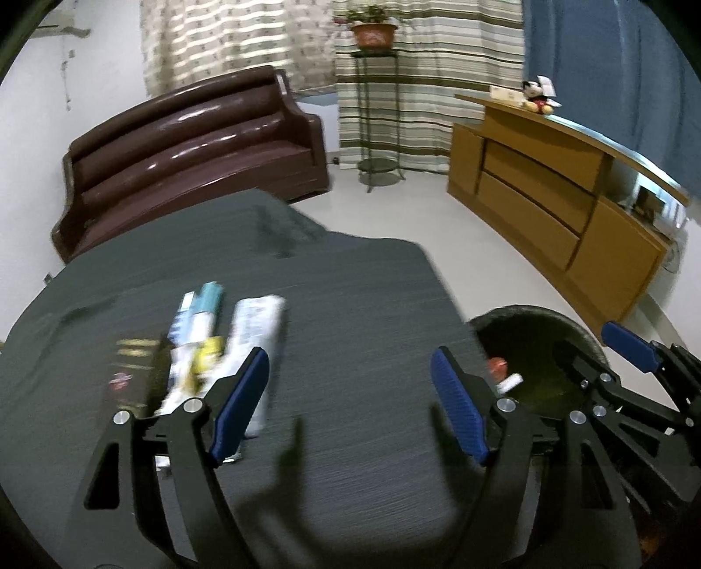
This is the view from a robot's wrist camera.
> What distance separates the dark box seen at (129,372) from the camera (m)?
Somewhere near 0.14 meters.
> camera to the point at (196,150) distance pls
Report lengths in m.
Roughly 1.46 meters from the viewpoint.
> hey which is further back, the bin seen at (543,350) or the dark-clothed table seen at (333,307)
Farther: the bin
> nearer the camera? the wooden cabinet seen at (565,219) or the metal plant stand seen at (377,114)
The wooden cabinet, it seems.
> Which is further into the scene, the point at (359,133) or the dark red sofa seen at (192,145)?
The point at (359,133) is further away.
